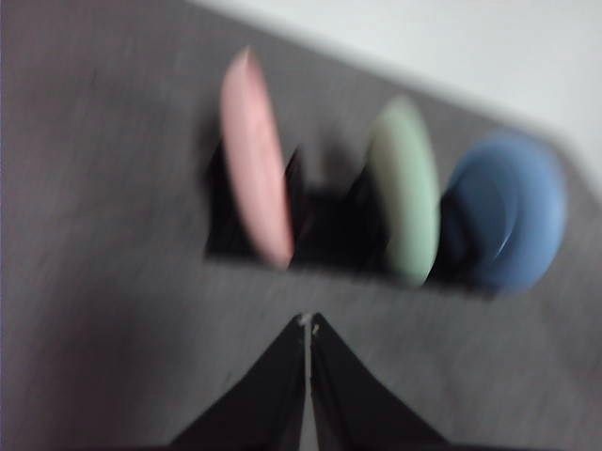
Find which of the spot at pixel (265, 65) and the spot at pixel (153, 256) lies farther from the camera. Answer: the spot at pixel (265, 65)
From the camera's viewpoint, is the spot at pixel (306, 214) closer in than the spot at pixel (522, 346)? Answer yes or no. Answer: yes
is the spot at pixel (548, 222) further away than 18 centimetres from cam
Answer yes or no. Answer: yes
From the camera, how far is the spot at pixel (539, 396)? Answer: 51.4 centimetres
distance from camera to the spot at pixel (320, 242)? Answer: 48.4 centimetres
